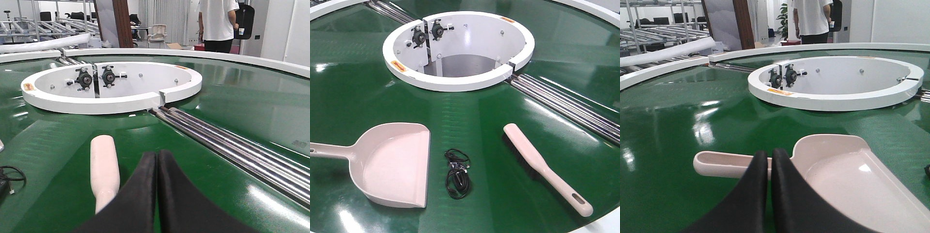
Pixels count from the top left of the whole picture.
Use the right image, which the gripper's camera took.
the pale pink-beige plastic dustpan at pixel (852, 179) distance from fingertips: 291 millimetres
